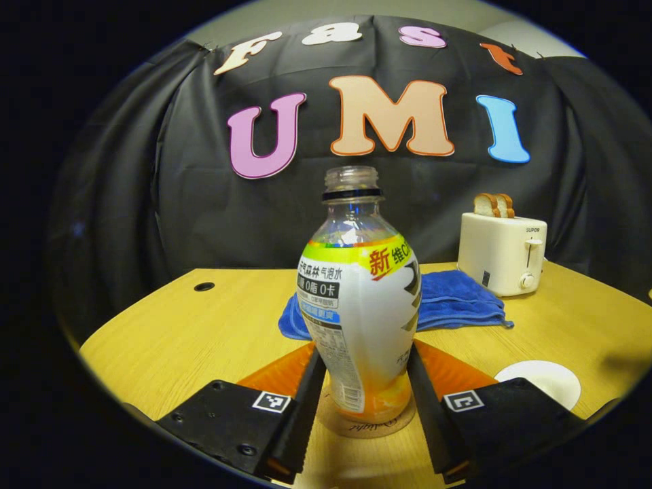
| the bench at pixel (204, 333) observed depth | 27.1 cm |
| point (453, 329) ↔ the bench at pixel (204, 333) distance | 36.2 cm |
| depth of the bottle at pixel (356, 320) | 8.2 cm |
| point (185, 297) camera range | 40.3 cm |
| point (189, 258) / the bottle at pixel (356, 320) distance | 74.2 cm |
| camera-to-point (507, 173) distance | 47.6 cm |
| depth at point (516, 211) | 49.1 cm |
